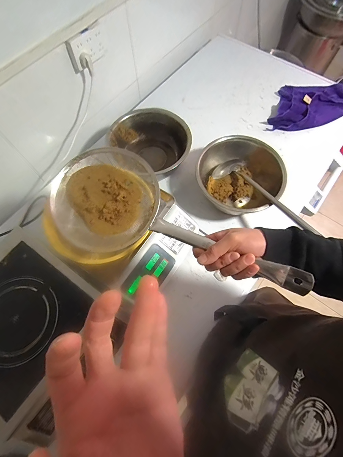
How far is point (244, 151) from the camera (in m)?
0.77
